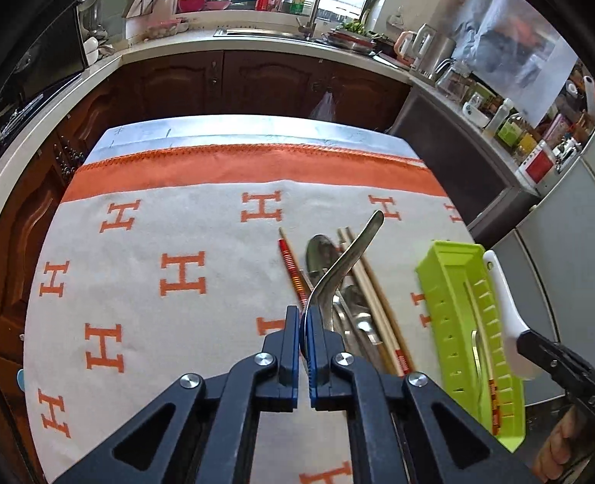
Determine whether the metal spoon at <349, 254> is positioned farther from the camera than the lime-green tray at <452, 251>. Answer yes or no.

No.

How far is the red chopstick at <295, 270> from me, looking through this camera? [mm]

I'd say 227 mm.

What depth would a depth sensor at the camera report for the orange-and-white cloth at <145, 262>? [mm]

Roughly 199 mm.

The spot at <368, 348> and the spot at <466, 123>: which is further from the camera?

the spot at <466, 123>

